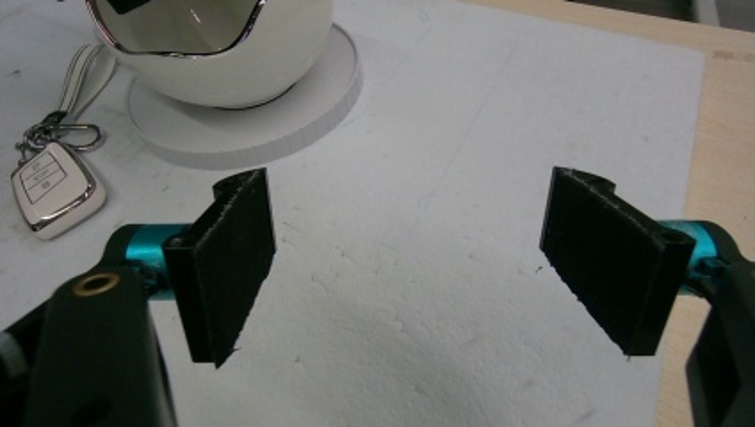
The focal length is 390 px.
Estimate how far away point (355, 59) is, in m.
0.280
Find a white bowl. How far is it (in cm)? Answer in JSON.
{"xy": [221, 52], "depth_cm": 19.2}
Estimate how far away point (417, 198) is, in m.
0.217
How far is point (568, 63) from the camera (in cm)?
28.2
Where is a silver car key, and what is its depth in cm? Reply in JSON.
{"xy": [59, 191], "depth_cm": 21.6}
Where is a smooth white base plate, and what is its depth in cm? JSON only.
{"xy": [200, 137], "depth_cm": 24.0}
